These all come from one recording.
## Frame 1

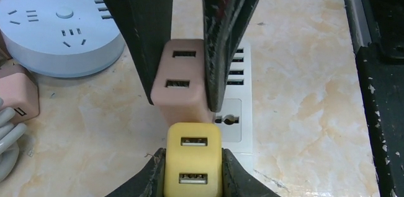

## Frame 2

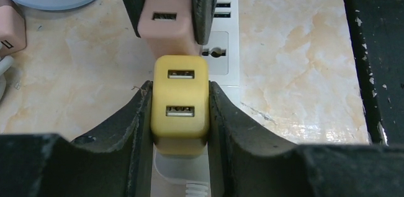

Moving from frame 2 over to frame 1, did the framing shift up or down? up
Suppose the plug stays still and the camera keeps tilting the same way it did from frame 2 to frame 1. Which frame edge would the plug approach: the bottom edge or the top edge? the bottom edge
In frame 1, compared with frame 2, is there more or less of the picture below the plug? less
